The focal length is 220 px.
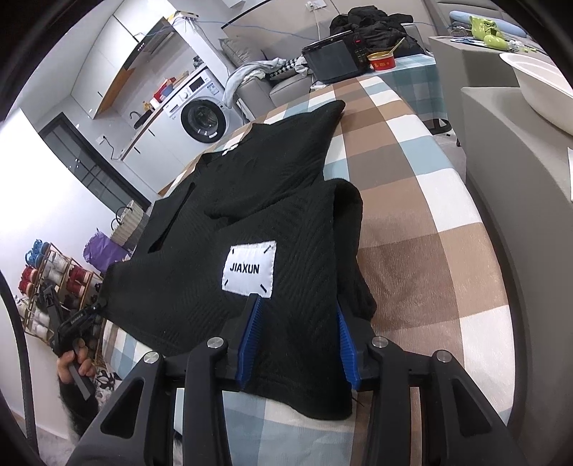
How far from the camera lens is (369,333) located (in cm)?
8.4

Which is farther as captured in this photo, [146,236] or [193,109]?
[193,109]

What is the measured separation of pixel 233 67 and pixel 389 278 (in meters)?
2.348

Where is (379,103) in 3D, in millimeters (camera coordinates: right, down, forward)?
(147, -247, 297)

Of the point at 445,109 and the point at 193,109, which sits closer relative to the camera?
the point at 445,109

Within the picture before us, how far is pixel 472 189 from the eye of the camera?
8.48 inches

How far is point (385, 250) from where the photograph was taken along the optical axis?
0.533ft

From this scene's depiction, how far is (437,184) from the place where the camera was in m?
0.166

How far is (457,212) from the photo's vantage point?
143mm

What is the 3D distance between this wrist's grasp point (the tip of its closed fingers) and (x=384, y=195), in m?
0.136

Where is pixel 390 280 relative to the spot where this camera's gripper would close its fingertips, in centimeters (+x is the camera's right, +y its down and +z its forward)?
(6.9, -1.2, 1.8)

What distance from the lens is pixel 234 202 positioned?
11.53 inches

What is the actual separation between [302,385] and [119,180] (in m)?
3.960

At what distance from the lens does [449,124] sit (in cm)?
73.2

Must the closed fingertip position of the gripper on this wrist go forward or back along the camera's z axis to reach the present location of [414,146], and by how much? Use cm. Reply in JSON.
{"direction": "forward", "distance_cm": 7.6}

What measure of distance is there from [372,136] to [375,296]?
0.704 feet

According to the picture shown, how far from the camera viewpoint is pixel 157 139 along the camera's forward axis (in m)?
2.215

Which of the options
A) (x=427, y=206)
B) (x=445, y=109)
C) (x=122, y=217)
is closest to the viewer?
(x=427, y=206)

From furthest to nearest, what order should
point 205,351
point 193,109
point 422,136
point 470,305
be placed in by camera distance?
point 193,109
point 422,136
point 470,305
point 205,351

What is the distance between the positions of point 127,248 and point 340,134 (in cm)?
198.6

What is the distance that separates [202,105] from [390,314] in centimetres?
232.9

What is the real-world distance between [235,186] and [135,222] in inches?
65.82

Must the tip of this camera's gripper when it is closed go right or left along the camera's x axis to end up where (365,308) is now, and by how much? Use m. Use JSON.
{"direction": "right", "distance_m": 0.046}

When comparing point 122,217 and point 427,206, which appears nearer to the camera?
point 427,206

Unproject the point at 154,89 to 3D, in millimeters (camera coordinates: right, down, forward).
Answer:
(-2114, -2386, 2151)

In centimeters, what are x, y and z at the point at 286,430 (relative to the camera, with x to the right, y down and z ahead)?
(-0.6, 13.1, 11.6)

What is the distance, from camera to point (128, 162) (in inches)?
102.42
